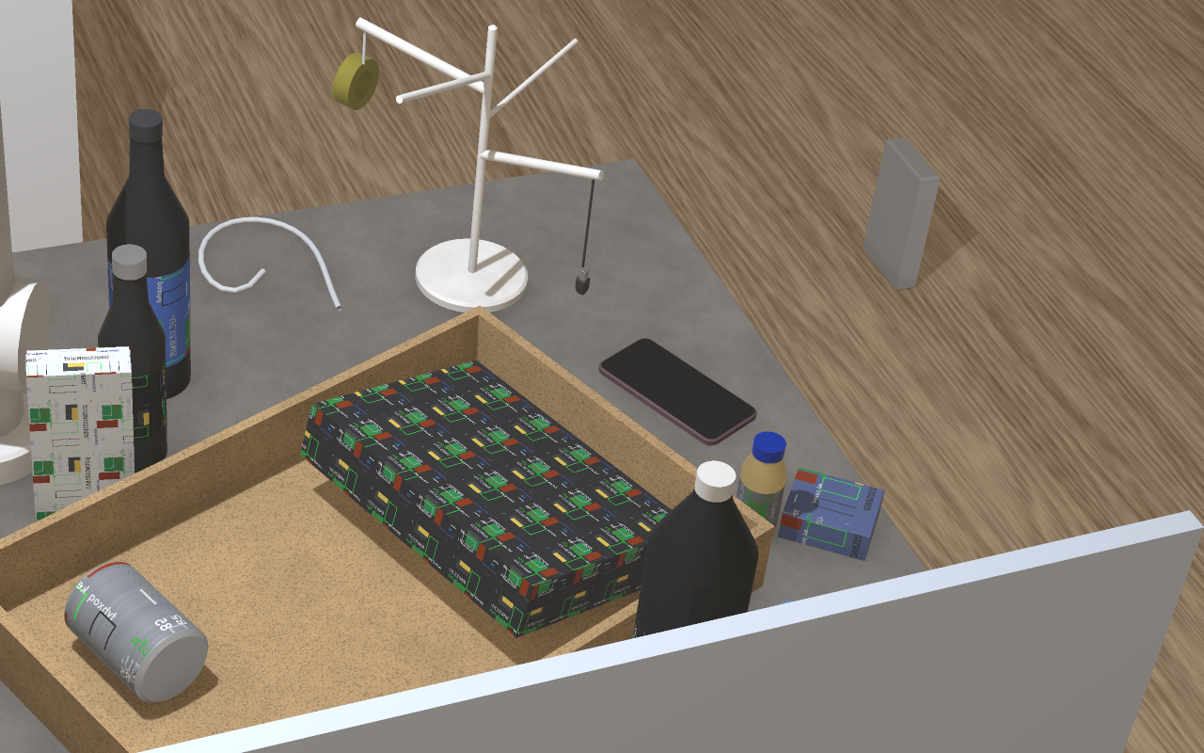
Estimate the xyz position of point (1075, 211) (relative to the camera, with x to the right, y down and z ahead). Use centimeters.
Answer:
(84.1, -29.3, 419.5)

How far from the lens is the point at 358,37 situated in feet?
14.426

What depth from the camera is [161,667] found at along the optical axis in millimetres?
1950

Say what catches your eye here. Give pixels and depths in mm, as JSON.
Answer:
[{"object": "box", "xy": [488, 492], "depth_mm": 2094}, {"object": "can", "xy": [135, 632], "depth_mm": 1948}]

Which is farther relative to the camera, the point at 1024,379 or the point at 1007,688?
the point at 1024,379

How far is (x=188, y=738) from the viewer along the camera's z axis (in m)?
1.956

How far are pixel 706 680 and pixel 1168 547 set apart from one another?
0.389 meters

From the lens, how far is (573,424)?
227.3 centimetres

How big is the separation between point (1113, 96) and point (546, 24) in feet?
3.575

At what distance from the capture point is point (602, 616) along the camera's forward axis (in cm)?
211.5

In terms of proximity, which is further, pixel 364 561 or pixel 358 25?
pixel 358 25

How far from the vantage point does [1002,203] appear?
164.93 inches

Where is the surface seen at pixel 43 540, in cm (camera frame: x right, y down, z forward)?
(-48.1, 14.1, 203.5)

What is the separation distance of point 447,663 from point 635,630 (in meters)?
0.218

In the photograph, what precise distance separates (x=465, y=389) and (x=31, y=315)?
1.334 feet

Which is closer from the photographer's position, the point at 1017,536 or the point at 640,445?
the point at 640,445

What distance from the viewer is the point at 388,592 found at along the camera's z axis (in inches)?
83.11

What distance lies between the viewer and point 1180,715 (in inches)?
128.29
